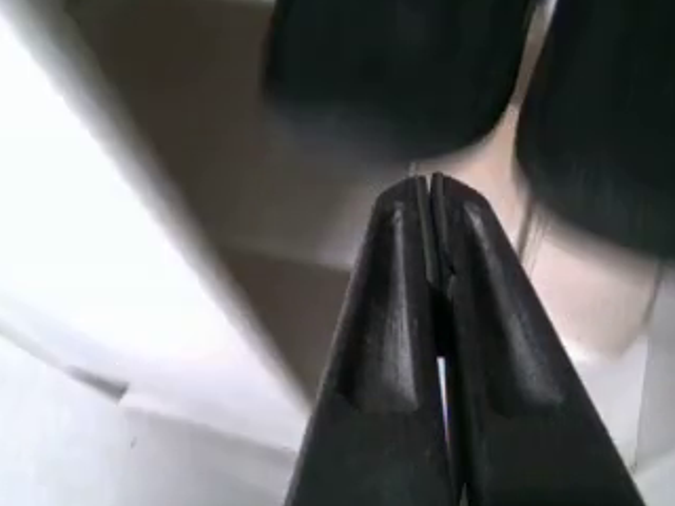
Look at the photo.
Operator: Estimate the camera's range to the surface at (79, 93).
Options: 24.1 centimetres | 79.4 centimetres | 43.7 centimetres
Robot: 24.1 centimetres
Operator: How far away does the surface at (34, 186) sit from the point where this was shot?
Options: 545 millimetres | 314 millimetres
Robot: 314 millimetres
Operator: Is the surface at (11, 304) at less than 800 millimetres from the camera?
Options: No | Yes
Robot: Yes
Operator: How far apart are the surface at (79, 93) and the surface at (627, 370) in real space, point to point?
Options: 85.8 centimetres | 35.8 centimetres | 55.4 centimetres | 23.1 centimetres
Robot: 55.4 centimetres
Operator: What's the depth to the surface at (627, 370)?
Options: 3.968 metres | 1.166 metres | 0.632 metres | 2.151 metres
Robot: 0.632 metres
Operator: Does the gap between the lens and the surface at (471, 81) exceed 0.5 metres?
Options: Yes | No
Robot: No
